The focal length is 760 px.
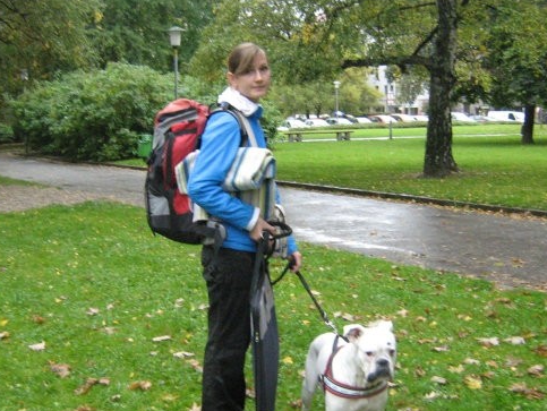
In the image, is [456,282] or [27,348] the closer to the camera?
[27,348]

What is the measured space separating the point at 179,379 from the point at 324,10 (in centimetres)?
1491

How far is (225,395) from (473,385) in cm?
199

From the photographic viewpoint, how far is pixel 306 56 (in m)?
19.2

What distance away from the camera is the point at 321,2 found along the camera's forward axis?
61.2ft

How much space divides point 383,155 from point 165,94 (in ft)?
28.5

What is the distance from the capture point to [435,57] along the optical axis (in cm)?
1917

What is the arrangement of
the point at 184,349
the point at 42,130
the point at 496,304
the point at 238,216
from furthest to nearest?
the point at 42,130 → the point at 496,304 → the point at 184,349 → the point at 238,216

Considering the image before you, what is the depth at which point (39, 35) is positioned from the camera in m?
20.1

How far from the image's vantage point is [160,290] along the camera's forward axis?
26.2 ft

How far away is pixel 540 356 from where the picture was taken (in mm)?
5851

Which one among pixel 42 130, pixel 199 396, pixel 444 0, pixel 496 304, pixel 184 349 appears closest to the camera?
pixel 199 396

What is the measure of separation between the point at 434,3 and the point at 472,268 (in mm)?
12032

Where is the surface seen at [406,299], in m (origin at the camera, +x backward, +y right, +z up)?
(-7.53, 1.31, -0.93)

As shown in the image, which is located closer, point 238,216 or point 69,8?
point 238,216

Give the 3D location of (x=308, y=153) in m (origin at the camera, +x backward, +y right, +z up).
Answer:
(-31.26, 1.44, 2.13)

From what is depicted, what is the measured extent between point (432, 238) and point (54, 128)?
71.4ft

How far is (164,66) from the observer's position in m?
47.2

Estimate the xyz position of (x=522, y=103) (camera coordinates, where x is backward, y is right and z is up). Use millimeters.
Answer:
(-34299, 11137, 4549)

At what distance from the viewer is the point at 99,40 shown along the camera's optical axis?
42194 mm

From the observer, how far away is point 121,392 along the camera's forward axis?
17.1 feet

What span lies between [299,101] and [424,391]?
7593 cm

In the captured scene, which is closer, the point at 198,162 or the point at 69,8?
the point at 198,162
